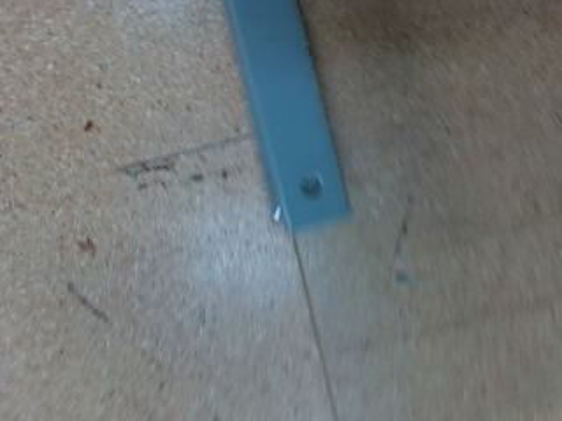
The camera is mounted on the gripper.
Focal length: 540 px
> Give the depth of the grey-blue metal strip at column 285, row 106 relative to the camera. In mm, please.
187 mm.
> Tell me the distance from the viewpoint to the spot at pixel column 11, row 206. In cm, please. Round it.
24 cm.
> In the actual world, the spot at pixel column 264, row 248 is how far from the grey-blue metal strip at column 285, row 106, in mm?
81 mm.
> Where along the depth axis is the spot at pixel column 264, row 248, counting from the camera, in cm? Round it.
25 cm.
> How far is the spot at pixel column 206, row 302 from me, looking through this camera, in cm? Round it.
25 cm.
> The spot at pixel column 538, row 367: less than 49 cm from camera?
Yes.
